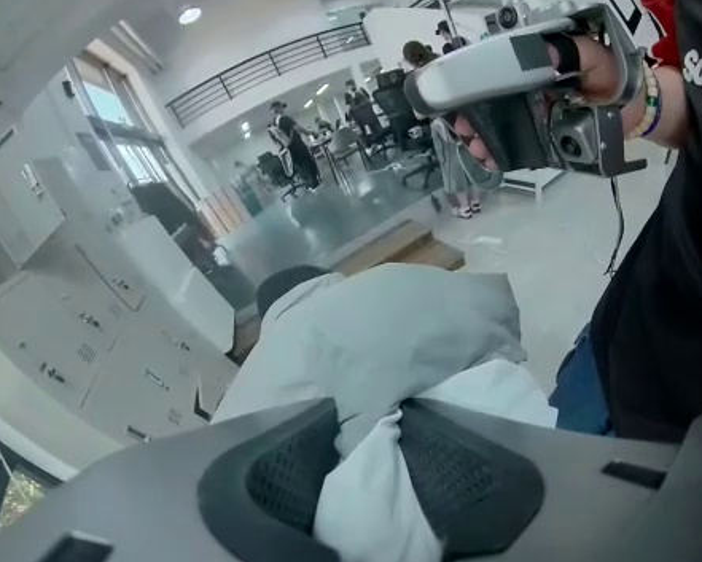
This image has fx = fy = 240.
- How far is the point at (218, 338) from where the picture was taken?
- About 1.63 metres
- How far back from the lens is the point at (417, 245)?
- About 2.36 metres
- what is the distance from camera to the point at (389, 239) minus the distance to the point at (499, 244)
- About 0.45 metres
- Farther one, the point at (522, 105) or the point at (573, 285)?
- The point at (573, 285)
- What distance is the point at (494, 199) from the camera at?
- About 2.66 metres
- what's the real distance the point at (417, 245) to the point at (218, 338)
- About 1.95 metres
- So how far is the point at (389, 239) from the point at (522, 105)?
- About 2.45 metres
